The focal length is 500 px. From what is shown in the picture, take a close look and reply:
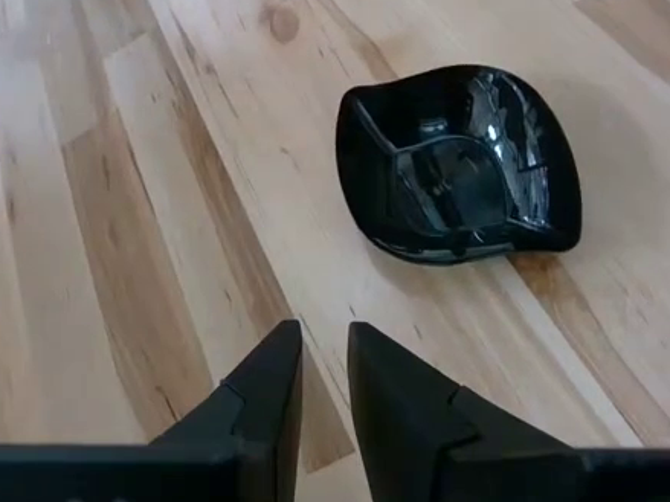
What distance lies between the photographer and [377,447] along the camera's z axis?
0.085 m

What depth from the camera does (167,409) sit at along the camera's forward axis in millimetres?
212

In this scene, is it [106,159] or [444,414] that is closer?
[444,414]

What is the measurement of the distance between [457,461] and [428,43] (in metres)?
0.241

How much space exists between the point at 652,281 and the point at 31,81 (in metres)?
0.373

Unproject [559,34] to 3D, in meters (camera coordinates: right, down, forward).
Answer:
(0.104, -0.101, 0.243)

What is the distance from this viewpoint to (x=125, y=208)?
26.1 cm

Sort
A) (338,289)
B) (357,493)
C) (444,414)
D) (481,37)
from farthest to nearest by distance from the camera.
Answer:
1. (481,37)
2. (338,289)
3. (357,493)
4. (444,414)

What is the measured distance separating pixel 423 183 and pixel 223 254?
9.9cm

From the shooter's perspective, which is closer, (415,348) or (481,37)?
(415,348)

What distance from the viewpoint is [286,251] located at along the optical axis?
23.0 centimetres

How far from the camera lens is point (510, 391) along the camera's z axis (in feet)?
0.616

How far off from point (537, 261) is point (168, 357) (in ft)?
0.539

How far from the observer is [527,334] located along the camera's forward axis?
194 mm

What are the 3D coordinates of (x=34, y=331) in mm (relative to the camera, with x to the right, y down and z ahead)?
(-158, 42, 243)

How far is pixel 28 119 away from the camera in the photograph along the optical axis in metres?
0.308

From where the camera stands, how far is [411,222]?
0.656ft

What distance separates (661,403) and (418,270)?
0.094 metres

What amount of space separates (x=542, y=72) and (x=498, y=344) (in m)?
0.128

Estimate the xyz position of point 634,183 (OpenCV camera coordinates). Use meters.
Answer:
(0.118, -0.026, 0.208)

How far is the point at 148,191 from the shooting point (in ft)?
0.859

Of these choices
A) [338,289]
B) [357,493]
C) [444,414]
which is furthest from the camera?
[338,289]

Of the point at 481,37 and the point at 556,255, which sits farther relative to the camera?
the point at 481,37
